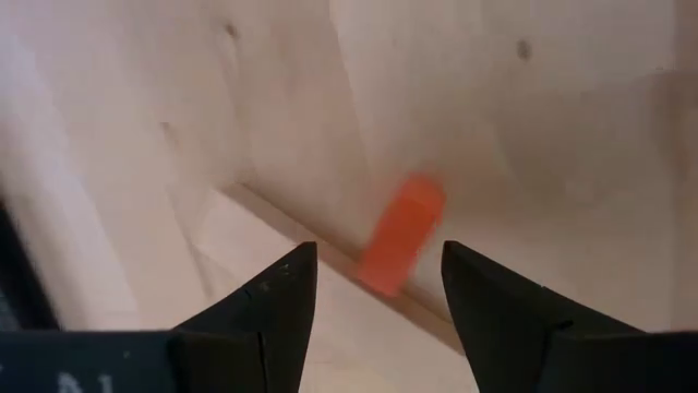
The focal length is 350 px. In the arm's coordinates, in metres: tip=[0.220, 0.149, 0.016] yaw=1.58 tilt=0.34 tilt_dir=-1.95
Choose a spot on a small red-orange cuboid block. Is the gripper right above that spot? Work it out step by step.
Small red-orange cuboid block: at (402, 234)
Where the gripper would land: (396, 242)
Error right in the image ≈ 0.002 m
Error up in the image ≈ 0.003 m
Image right, in the arm's axes = (cos(yaw), sin(yaw)) = (cos(1.58), sin(1.58)) = (-0.009, 1.000)
Image up, in the arm's axes = (-sin(yaw), cos(yaw)) = (-1.000, -0.009)
Move = error right · image right + error up · image up = 0.002 · (-0.009, 1.000) + 0.003 · (-1.000, -0.009) = (-0.003, 0.002) m
Goal = tip + move = (0.220, 0.149) + (-0.003, 0.002) = (0.217, 0.151) m
Length of the move = √((-0.003)² + 0.002²) = 0.004 m
Lined up (within 0.02 m)? 0.004 < 0.02, so yes
